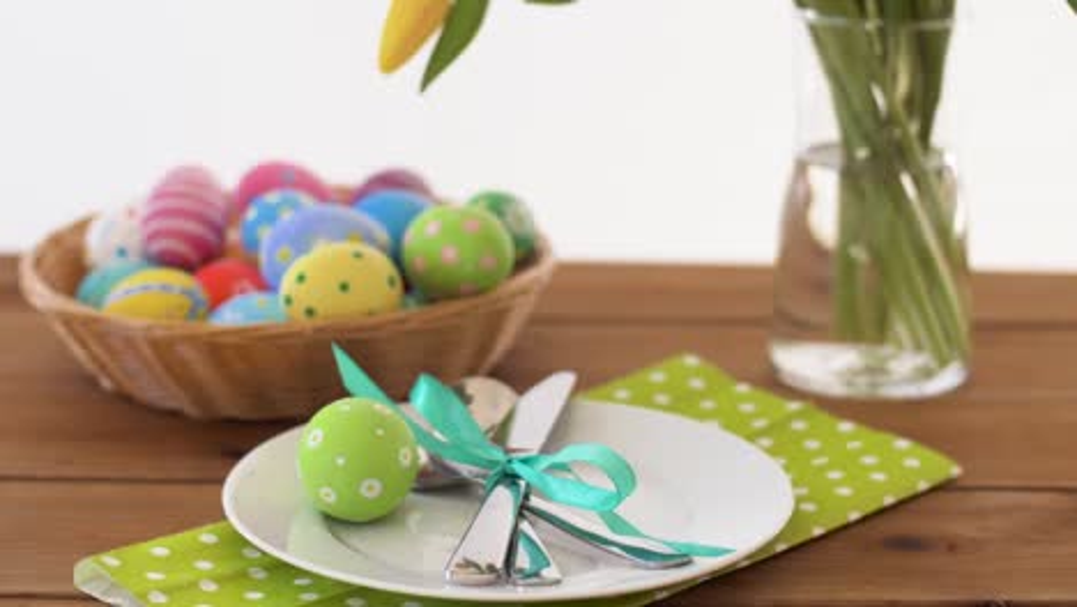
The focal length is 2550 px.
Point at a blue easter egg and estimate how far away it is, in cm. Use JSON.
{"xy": [316, 235], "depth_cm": 124.3}
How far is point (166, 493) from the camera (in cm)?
110.8
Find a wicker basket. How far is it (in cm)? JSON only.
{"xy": [272, 348], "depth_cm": 116.7}
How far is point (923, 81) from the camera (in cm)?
119.8
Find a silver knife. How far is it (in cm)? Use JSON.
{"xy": [509, 493], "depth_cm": 104.5}
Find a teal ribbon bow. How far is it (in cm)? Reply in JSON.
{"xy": [500, 465], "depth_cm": 106.0}
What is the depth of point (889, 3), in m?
1.179
